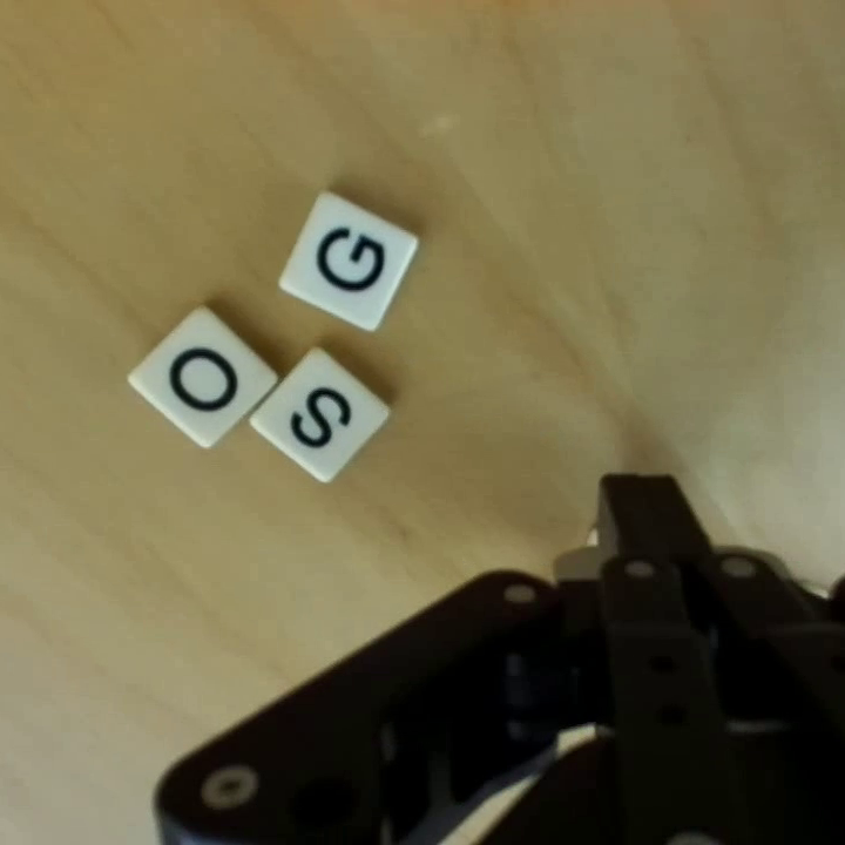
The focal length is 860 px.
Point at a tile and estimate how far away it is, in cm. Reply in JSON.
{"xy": [204, 379], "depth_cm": 15.1}
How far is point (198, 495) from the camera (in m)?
0.161
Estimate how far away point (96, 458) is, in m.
0.156
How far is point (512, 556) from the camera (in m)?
0.175
